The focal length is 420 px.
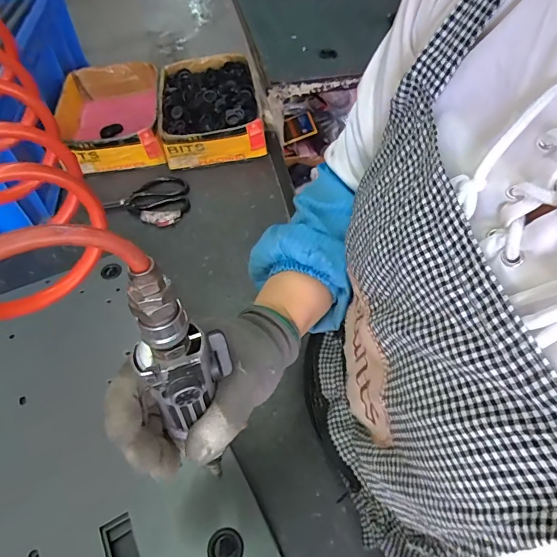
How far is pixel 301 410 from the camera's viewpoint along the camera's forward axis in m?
0.474

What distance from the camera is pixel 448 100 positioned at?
0.205m

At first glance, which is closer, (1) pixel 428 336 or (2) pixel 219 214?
(1) pixel 428 336

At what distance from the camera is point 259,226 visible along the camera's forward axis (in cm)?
66.3

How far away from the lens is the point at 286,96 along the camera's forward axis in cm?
96.4

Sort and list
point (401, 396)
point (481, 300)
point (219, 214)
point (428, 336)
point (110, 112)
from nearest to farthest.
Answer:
point (481, 300), point (428, 336), point (401, 396), point (219, 214), point (110, 112)

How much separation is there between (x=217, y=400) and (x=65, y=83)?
842 mm

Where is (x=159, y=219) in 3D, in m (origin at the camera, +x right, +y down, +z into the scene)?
(-0.190, -0.097, 0.673)

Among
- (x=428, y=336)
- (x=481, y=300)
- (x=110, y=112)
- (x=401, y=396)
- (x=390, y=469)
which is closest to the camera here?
(x=481, y=300)

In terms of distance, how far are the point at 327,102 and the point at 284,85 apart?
511 mm

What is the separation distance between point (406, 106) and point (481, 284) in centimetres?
11.4

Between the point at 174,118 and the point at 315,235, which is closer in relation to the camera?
the point at 315,235

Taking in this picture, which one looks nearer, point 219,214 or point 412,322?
point 412,322

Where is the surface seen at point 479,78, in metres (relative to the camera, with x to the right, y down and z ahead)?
(0.094, -0.094, 0.188)

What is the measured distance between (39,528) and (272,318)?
0.952 ft

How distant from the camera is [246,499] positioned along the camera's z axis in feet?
1.421

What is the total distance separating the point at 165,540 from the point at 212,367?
0.241 metres

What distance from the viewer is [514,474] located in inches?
6.64

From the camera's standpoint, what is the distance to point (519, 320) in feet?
0.538

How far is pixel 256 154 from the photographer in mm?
750

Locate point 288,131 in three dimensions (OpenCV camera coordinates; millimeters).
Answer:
(32, -460, 1280)

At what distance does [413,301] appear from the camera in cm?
21.4

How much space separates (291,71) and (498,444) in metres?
0.983
